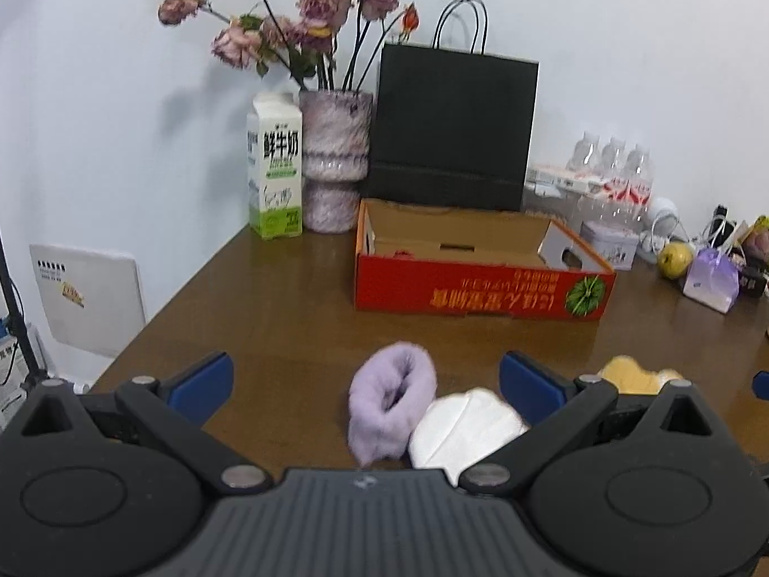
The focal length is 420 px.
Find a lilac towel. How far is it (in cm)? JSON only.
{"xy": [392, 390], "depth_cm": 28.6}
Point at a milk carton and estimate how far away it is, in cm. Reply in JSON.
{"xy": [274, 117], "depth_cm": 60.8}
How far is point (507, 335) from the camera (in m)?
0.448
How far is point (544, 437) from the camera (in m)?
0.069
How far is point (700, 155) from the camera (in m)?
0.687
